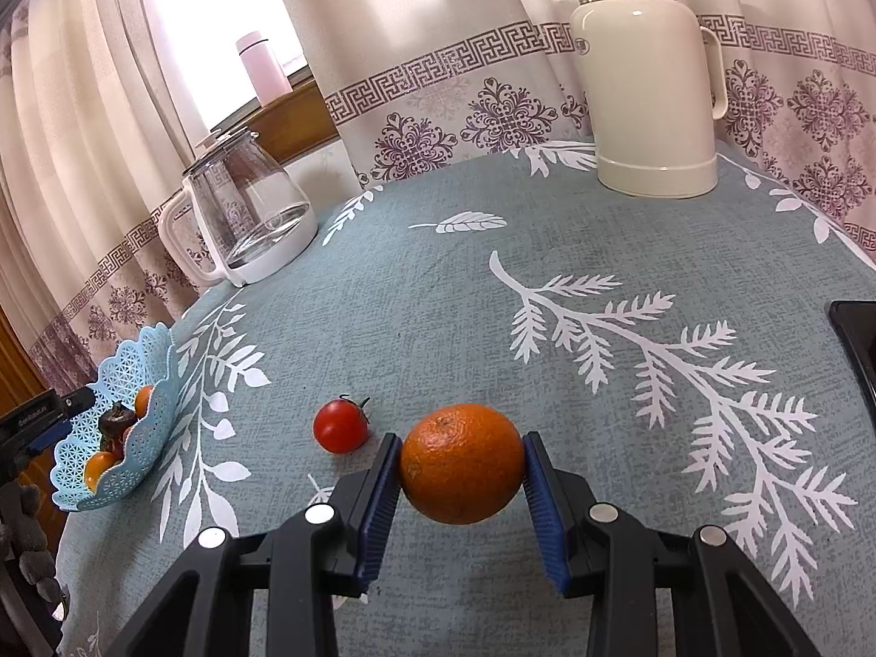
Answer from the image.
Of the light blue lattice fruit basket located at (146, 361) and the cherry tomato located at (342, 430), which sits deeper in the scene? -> That's the light blue lattice fruit basket.
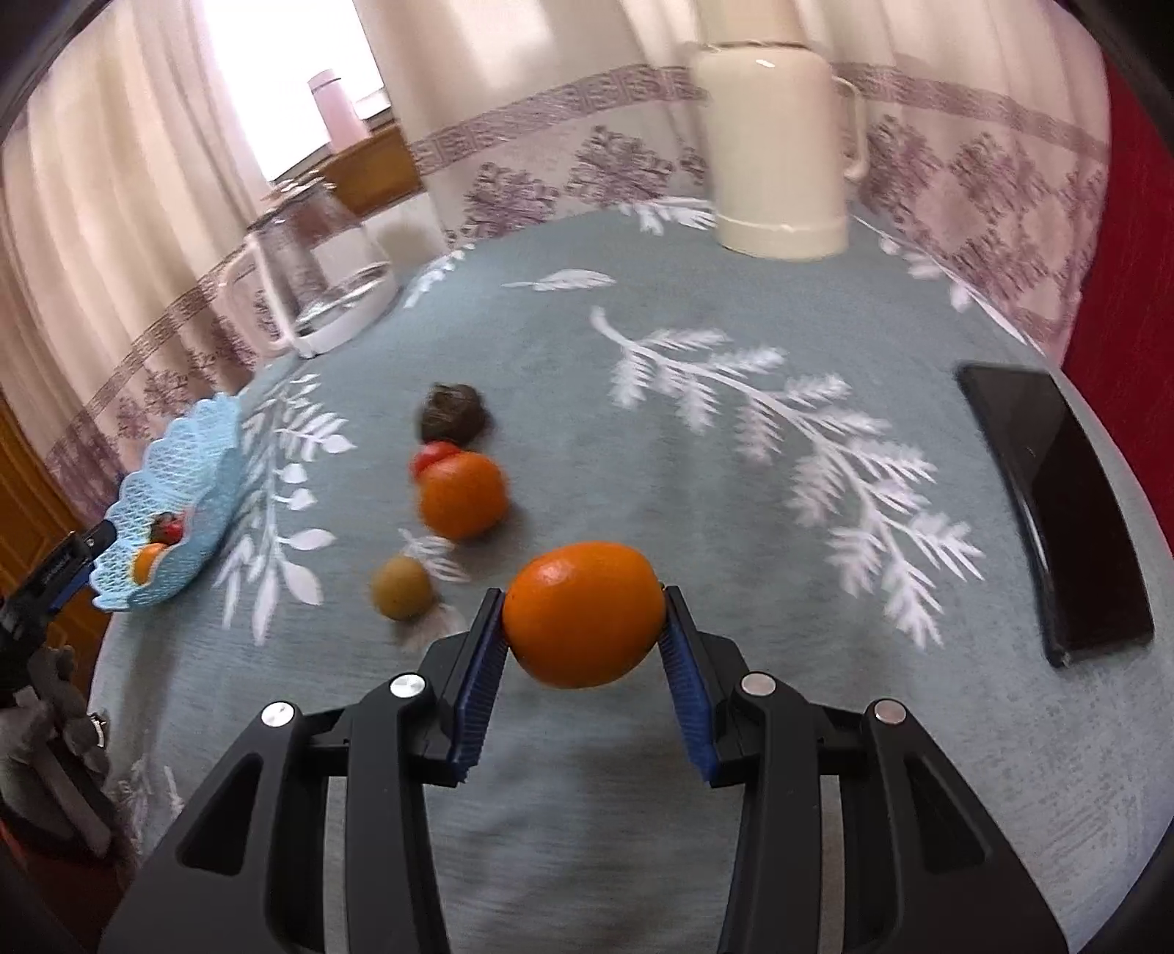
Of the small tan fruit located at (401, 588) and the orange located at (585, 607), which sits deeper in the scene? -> That's the small tan fruit.
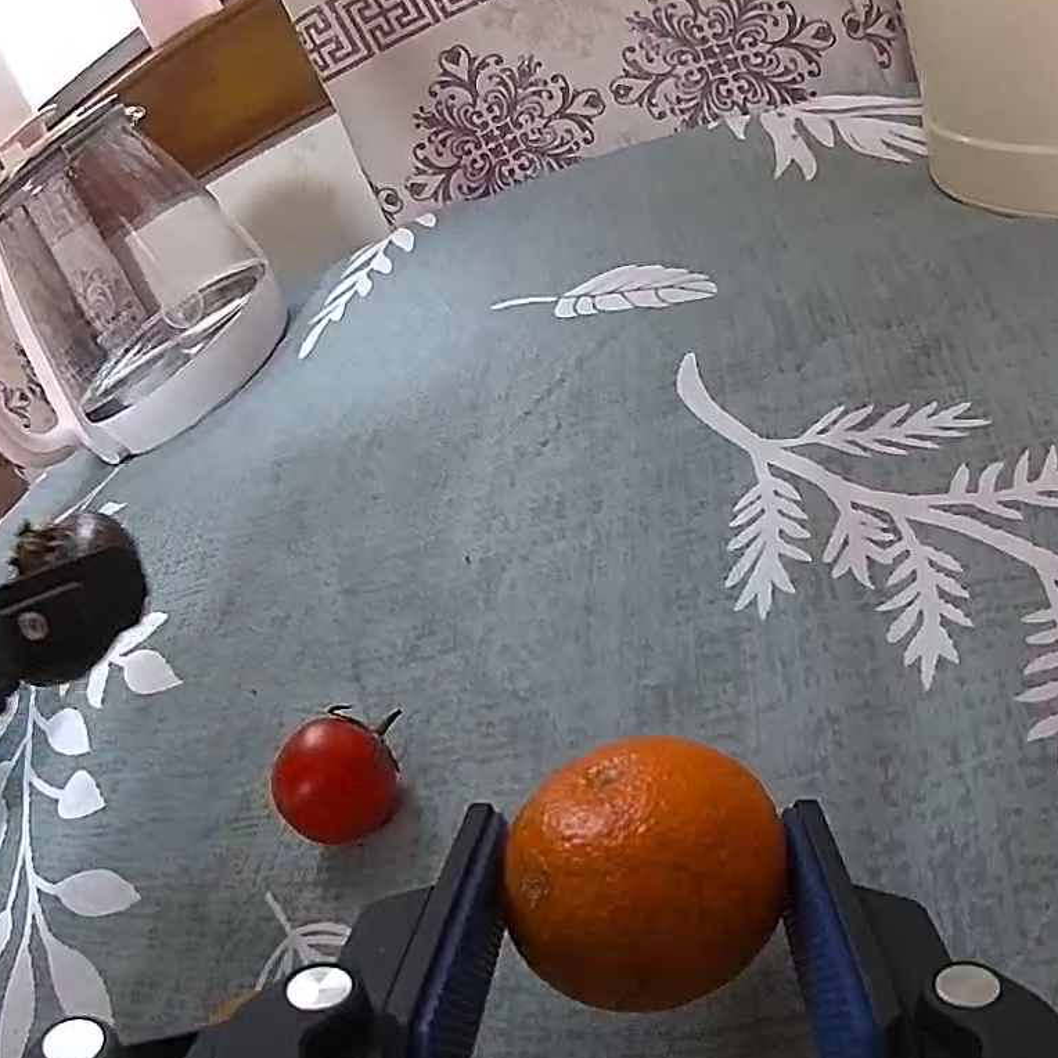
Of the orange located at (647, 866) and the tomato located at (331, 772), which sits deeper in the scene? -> That's the tomato.
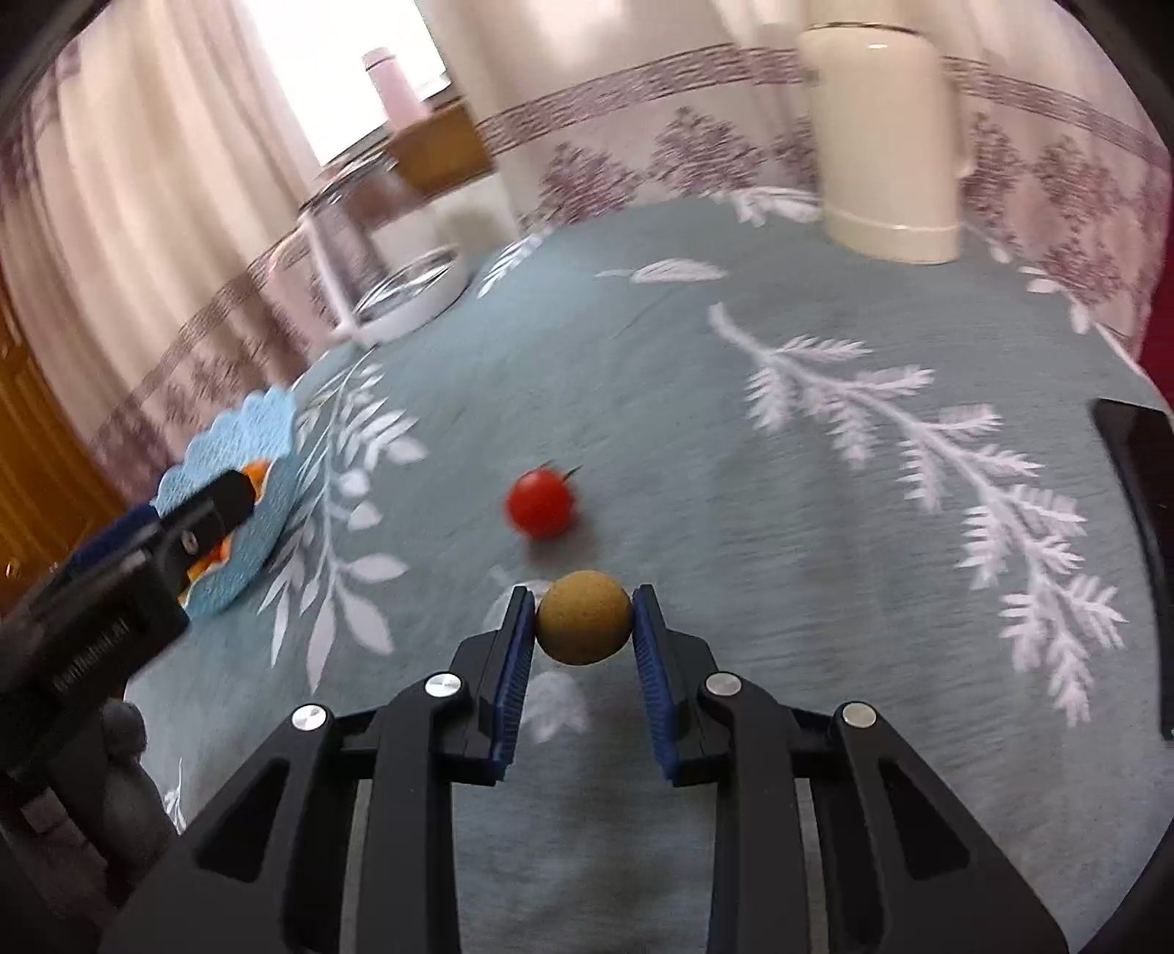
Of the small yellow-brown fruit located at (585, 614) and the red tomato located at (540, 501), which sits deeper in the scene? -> That's the red tomato.
